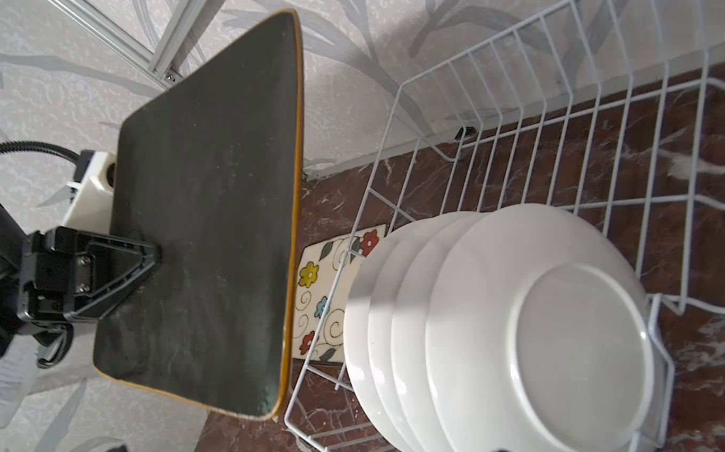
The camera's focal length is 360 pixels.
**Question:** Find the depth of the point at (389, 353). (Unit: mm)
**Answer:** 254 millimetres

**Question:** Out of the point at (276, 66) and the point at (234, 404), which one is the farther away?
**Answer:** the point at (276, 66)

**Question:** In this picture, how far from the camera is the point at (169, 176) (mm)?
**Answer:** 241 millimetres

